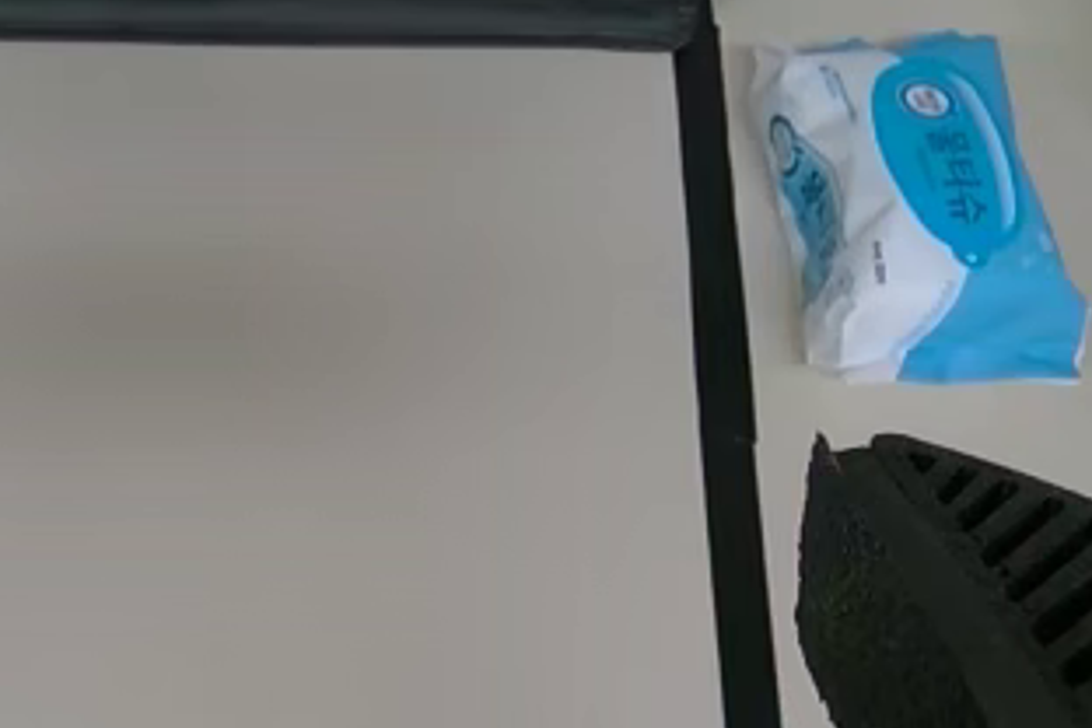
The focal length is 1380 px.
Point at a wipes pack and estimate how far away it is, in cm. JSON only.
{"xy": [922, 236], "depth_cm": 44.0}
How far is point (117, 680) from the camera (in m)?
0.432
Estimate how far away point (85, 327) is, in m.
0.483
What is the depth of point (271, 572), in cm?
44.7
